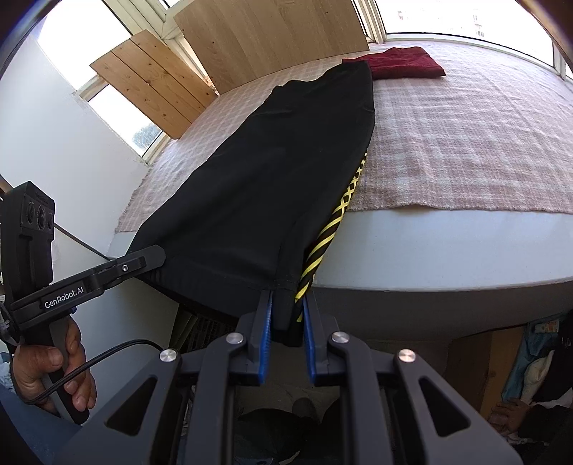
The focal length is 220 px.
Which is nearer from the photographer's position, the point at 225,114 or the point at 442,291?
the point at 442,291

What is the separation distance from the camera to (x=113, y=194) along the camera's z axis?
1.550 ft

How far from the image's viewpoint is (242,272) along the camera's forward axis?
0.511ft

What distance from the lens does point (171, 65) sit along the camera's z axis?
0.51 metres

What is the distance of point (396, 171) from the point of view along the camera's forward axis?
0.21m

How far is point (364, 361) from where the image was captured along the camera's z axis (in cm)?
6.3

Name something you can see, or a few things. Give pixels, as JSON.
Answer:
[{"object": "yellow-striped band", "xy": [322, 243]}]

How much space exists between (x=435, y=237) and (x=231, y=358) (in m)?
0.18

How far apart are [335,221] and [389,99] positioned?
0.941ft

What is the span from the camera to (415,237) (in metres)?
0.17

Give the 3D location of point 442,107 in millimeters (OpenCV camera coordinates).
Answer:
(233, -199, 227)

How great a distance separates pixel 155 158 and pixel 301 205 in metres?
0.65

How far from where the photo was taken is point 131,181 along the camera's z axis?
52.3 cm

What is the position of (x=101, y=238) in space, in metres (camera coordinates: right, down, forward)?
(-0.508, 0.000, 0.442)

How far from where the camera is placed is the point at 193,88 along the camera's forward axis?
0.60 meters

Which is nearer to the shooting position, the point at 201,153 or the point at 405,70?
the point at 405,70

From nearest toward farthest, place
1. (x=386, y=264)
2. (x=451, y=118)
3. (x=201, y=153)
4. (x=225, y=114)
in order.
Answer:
(x=386, y=264) → (x=451, y=118) → (x=201, y=153) → (x=225, y=114)

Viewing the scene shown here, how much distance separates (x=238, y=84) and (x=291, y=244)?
76.5cm
